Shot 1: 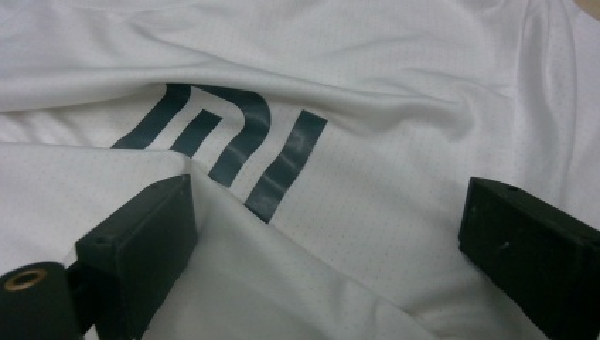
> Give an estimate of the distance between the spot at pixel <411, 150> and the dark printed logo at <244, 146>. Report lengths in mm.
It's about 69 millimetres.
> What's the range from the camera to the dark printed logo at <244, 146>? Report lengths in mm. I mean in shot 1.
It's roughly 131 millimetres from the lens.
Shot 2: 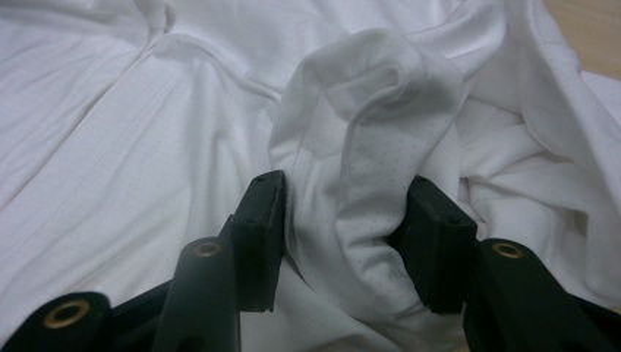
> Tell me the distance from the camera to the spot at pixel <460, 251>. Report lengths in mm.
The camera is 72 millimetres from the spot at pixel <460, 251>.
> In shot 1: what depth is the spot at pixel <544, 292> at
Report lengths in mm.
It's 69 millimetres away.
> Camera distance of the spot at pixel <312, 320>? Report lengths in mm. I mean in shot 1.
Roughly 88 millimetres from the viewpoint.
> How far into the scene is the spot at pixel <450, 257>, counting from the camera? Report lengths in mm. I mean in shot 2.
Looks like 72 millimetres.
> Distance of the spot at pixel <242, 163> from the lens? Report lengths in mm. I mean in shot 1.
I'd say 125 millimetres.
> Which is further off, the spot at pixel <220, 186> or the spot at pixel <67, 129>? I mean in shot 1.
The spot at pixel <67, 129> is deeper.
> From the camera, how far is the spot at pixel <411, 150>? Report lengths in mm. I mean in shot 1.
Looks like 125 millimetres.
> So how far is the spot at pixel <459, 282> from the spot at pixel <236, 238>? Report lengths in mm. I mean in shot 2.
My estimate is 53 millimetres.
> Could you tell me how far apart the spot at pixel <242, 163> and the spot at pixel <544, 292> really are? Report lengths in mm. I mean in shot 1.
Somewhere around 101 millimetres.
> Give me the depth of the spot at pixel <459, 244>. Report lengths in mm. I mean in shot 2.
It's roughly 71 millimetres from the lens.
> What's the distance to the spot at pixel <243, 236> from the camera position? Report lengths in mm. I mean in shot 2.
It's roughly 73 millimetres from the lens.
